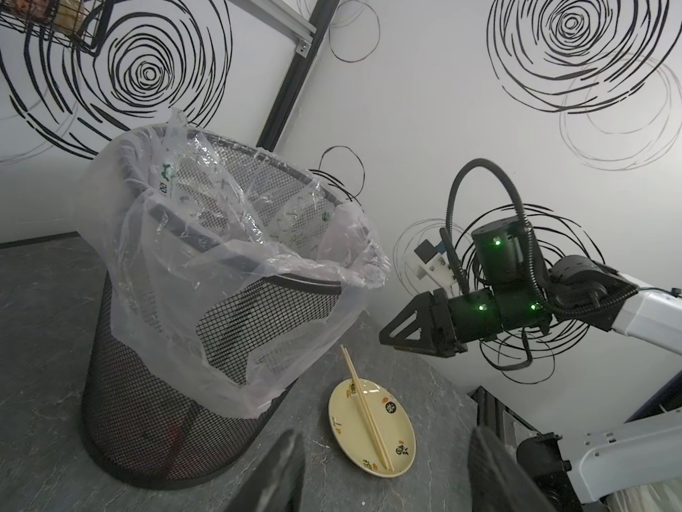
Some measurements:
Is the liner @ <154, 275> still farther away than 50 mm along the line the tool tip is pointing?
Yep

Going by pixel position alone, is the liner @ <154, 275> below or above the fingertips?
Above

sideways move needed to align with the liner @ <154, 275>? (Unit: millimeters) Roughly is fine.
Left by 137 mm

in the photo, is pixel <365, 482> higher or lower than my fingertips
Lower

